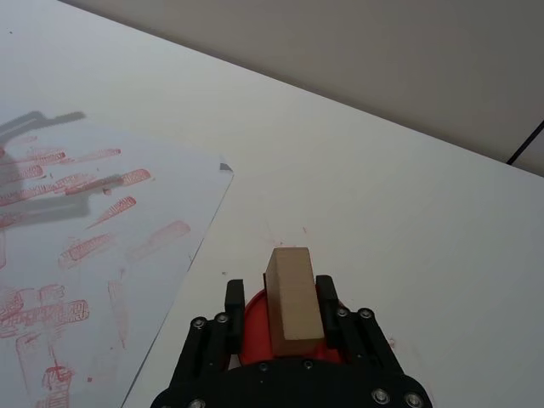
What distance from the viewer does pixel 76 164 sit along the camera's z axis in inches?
9.73

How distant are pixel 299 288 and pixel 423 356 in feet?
0.320

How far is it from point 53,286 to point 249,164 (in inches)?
6.18

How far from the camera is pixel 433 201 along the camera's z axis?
27.1 cm

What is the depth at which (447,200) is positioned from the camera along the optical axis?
0.273 metres

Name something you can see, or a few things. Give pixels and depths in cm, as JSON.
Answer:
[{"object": "light-brown wooden stamp", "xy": [293, 298], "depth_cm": 14.8}]

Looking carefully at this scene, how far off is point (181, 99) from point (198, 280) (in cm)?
18.9

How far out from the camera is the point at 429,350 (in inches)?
7.59

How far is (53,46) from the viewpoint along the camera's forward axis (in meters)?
0.345

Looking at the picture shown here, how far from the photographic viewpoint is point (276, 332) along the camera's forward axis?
149 mm

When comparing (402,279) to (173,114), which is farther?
(173,114)

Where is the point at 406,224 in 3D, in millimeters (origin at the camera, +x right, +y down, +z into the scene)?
(103, 16, 254)

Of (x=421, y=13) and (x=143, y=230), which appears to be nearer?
(x=143, y=230)

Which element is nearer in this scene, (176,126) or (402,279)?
(402,279)

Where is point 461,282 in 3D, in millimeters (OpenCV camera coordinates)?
(130, 53, 227)

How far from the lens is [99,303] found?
184mm

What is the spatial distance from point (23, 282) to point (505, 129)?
37.9cm

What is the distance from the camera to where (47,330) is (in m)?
0.172
